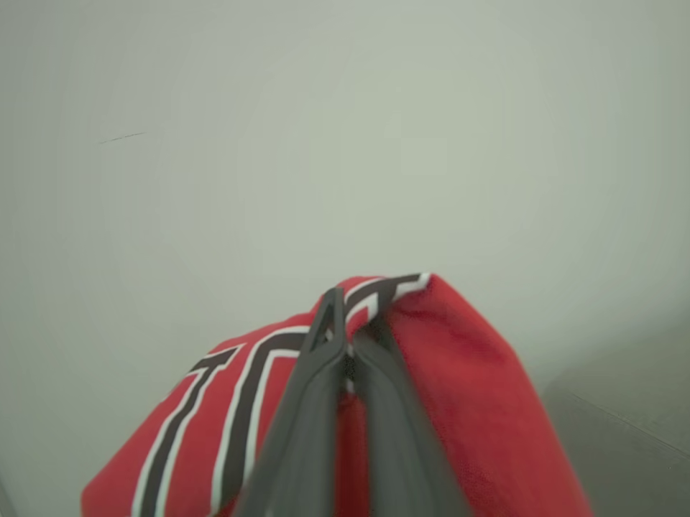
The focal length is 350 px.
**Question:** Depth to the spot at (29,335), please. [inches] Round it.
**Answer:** roughly 23 in

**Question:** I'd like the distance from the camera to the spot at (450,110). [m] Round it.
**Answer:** roughly 0.71 m

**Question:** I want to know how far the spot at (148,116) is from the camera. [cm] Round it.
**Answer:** roughly 61 cm

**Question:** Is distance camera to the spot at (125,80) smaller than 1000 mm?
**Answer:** yes

